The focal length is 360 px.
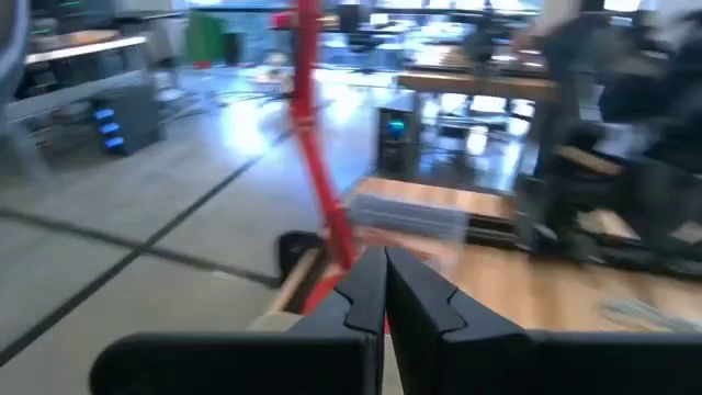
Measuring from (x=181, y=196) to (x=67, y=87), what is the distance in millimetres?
1499

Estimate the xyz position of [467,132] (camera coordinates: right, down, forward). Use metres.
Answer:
(0.883, -0.532, 2.744)

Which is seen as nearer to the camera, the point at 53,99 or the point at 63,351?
the point at 63,351

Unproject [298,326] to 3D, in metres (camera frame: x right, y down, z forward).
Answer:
(-0.009, 0.021, 0.060)

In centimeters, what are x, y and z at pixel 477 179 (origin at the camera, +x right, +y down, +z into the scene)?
(78.6, -13.7, 225.0)

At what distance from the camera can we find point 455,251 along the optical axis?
0.591 metres

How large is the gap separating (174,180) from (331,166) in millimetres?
1163

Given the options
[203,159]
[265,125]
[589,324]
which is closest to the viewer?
[589,324]

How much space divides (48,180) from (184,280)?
1791 mm

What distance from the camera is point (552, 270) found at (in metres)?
0.574

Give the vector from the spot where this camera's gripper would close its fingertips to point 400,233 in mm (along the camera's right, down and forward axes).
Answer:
(76, 40, 541)

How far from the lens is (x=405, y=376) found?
82mm

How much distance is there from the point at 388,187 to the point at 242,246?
1363mm

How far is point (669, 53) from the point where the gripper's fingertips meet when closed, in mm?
406

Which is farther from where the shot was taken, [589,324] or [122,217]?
[122,217]

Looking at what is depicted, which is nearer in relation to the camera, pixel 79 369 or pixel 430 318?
pixel 430 318

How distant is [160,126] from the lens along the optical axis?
126.75 inches

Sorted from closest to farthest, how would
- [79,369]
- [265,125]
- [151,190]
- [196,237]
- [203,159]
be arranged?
[79,369]
[196,237]
[151,190]
[203,159]
[265,125]

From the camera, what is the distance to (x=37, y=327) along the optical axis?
1511 mm

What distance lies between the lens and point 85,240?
2014 mm

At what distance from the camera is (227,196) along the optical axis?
239.9 centimetres

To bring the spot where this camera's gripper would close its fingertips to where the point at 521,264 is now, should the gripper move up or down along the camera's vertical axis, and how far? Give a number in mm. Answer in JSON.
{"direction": "down", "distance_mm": 87}

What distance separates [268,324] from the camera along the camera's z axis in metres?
0.404

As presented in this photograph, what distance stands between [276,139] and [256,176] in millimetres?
672

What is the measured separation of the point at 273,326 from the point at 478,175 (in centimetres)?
212.9

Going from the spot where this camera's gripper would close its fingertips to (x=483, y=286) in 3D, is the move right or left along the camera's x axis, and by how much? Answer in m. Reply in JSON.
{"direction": "right", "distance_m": 0.190}

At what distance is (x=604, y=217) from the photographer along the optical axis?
2.119ft
